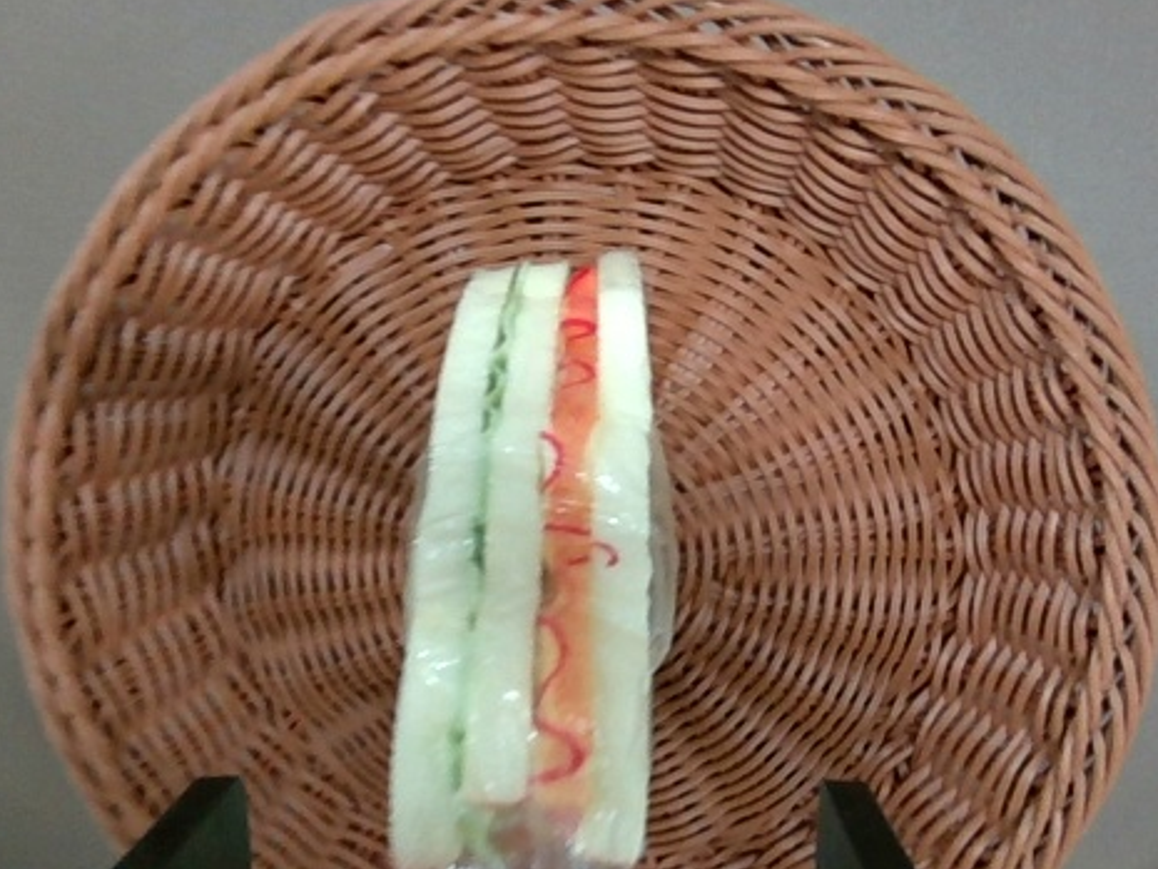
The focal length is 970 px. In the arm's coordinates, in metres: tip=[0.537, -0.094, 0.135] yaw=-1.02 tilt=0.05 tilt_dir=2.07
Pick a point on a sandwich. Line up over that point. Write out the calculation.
Sandwich: at (531, 586)
Going straight down, the gripper lands at: (548, 761)
Gap right in the image ≈ -0.004 m
Gap up in the image ≈ 0.027 m
Image right, in the arm's axes = (cos(yaw), sin(yaw)) = (cos(-1.02), sin(-1.02)) = (0.523, -0.852)
Image up, in the arm's axes = (-sin(yaw), cos(yaw)) = (0.852, 0.523)
Move = gap right × image right + gap up × image up = -0.004 × (0.523, -0.852) + 0.027 × (0.852, 0.523) = (0.021, 0.018) m
Target = tip + move = (0.537, -0.094) + (0.021, 0.018) = (0.558, -0.076) m
Distance to move = √(0.021² + 0.018²) = 0.028 m
Lined up before moving (within 0.02 m)? 0.028 ≥ 0.02, so no
